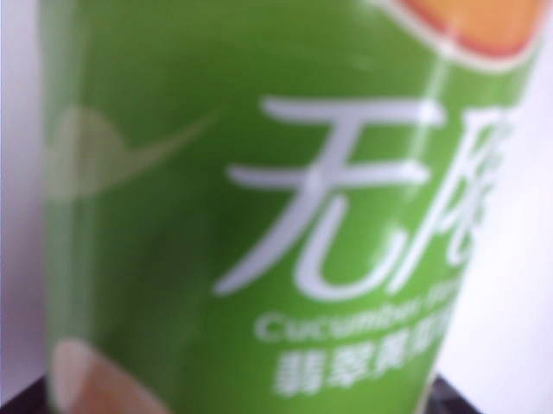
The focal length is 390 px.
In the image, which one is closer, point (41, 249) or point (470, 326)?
point (41, 249)

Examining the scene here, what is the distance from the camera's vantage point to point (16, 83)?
0.279 feet

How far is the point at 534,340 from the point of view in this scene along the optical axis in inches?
6.34

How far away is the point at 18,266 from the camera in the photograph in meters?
0.096

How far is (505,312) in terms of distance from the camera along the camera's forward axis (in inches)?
5.93

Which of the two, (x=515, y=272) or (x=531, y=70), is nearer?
(x=531, y=70)

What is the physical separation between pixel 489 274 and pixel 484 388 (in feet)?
0.178

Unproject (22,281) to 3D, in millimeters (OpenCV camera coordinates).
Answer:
(-65, 18, 98)

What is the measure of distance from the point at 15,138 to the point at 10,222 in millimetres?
20

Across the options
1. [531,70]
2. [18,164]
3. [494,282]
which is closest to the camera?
[18,164]

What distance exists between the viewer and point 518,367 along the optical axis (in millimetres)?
164

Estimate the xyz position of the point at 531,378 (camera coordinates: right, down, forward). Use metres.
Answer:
(0.107, 0.073, 0.169)

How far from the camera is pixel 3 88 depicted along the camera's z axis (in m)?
0.085

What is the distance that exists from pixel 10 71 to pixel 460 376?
17.5cm

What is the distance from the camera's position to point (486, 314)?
0.148 metres

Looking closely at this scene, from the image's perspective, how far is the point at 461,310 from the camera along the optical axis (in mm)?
144

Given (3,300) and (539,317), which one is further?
(539,317)

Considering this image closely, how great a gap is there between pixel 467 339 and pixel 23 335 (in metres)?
0.146

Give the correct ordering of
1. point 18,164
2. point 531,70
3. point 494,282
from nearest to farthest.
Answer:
point 18,164, point 531,70, point 494,282

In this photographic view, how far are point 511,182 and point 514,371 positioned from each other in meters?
0.086

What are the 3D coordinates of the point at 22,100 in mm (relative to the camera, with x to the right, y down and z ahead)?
(-57, -24, 86)

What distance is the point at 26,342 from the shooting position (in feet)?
0.336

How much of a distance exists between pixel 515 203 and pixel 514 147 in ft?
0.067
